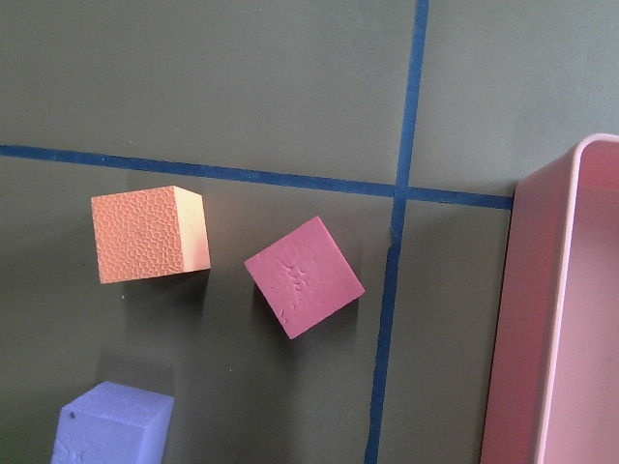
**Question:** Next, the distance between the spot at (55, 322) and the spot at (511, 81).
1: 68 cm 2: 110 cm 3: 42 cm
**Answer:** 3

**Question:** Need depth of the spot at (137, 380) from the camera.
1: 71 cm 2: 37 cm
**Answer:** 2

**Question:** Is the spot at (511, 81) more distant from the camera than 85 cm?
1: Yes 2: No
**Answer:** 2

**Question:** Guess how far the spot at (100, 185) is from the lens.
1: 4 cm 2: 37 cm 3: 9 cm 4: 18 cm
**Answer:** 2

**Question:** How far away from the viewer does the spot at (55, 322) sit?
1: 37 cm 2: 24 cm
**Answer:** 1

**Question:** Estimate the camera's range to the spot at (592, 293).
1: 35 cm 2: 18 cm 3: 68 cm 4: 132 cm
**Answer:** 1

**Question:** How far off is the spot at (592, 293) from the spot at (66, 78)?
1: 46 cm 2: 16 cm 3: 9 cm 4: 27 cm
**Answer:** 1

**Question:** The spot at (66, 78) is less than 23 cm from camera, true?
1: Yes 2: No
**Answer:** 2

